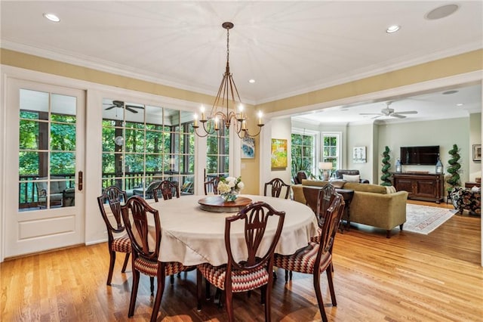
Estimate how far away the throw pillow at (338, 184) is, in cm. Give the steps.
Opposite edges: (330, 182), (346, 182)
Physical size ≈ 29.0 cm
Apparent size = 346 - 330 = 16 px
Focal length ≈ 250 px
Distance = focal length * physical size / apparent size = 250 * 29.0 / 16 = 453.1 cm
